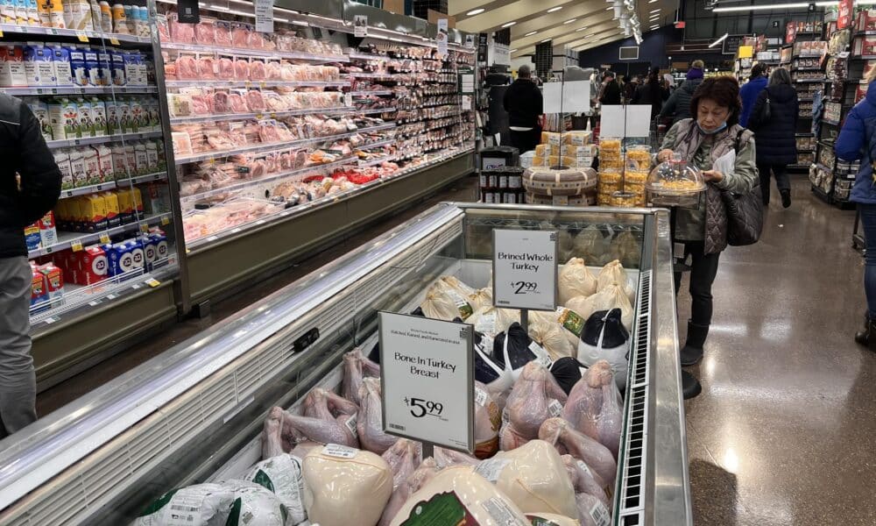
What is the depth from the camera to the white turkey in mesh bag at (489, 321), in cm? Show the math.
Edges: (464, 321), (519, 311)
Actual span across the view ≈ 20.0 cm
Apparent span = √((519 - 464)² + (321 - 311)²) = 56 px
Focal length ≈ 650 px
Distance = focal length × actual span / apparent span = 650 × 20.0 / 56 = 232.1 cm
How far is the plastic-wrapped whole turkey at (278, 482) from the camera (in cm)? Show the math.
Edges: (287, 453), (287, 525)
Actual span across the view ≈ 15.1 cm
Apparent span = 525 - 453 = 72 px
Distance = focal length × actual span / apparent span = 650 × 15.1 / 72 = 136.3 cm
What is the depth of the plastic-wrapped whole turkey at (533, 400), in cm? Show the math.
Edges: (545, 366), (503, 450)
Actual span across the view ≈ 24.2 cm
Apparent span = √((545 - 503)² + (450 - 366)²) = 94 px
Distance = focal length × actual span / apparent span = 650 × 24.2 / 94 = 167.3 cm
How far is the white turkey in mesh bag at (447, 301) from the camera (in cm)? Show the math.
Edges: (419, 307), (473, 307)
Actual span across the view ≈ 19.9 cm
Apparent span = 473 - 419 = 54 px
Distance = focal length × actual span / apparent span = 650 × 19.9 / 54 = 239.5 cm
